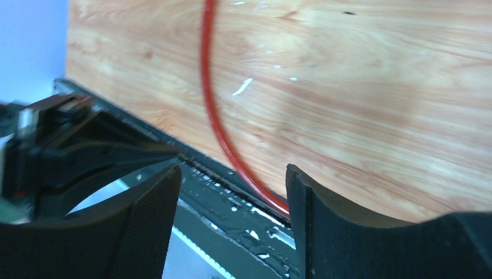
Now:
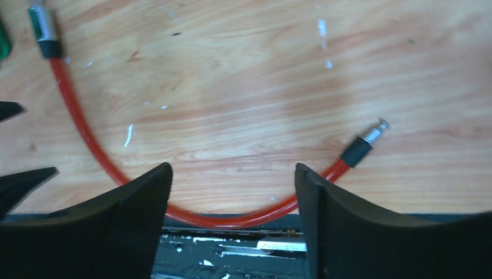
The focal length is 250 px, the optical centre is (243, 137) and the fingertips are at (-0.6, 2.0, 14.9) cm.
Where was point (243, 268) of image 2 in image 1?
[286, 259]
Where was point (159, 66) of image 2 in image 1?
[311, 37]
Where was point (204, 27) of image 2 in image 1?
[387, 19]
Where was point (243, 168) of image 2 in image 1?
[342, 176]
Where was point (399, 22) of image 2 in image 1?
out of view
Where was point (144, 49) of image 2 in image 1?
[304, 12]
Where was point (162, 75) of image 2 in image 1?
[309, 48]
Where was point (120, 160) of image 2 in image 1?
[222, 104]
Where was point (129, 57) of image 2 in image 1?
[283, 14]
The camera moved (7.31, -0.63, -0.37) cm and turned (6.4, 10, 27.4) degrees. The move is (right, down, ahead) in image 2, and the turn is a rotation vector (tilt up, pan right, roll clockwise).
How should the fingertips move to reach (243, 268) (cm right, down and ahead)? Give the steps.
Match in image 1: (286, 259)
Lens distortion: small
Without the rotation = (286, 259) rotated by (-6.4, -10, -27.4) degrees = (304, 265)
Disparity in x = 304 - 243 = 61 px
Pixels from centre = 304 - 243 = 61 px
Depth = (focal length * move right - pixels from centre * move ahead) / disparity = (250 * 7.31 - 61 * (-0.37)) / 61 = (1827.5 - (-22.57)) / 61 = 1850.07 / 61 = 30.3 cm
Right of the camera = (x - centre x) * depth / focal length = (243 - 243) * 30.3 / 250 = 0.0 cm
Down from the camera = (y - centre y) * depth / focal length = (268 - 137) * 30.3 / 250 = 15.9 cm
From the fingertips = (right, down, depth) - fingertips = (0.0, 15.9, 30.3) - (-0.6, 2.0, 14.9) = (0.6, 13.9, 15.4) cm
Is that point where the fingertips would close? no
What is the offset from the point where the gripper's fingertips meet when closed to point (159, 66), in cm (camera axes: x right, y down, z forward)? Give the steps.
Match in image 1: (311, 37)
Lens distortion: small
Without the rotation = (311, 37) rotated by (-6.4, -10, -27.4) degrees = (222, 60)
Disparity in x = 222 - 159 = 63 px
Pixels from centre = 222 - 243 = -21 px
Depth = (focal length * move right - pixels from centre * move ahead) / disparity = (250 * 7.31 - (-21) * (-0.37)) / 63 = (1827.5 - 7.77) / 63 = 1819.73 / 63 = 28.9 cm
Right of the camera = (x - centre x) * depth / focal length = (159 - 243) * 28.9 / 250 = -9.7 cm
Down from the camera = (y - centre y) * depth / focal length = (66 - 137) * 28.9 / 250 = -8.2 cm
From the fingertips = (right, down, depth) - fingertips = (-9.7, -8.2, 28.9) - (-0.6, 2.0, 14.9) = (-9.1, -10.2, 14.0) cm
Is that point where the fingertips would close? no
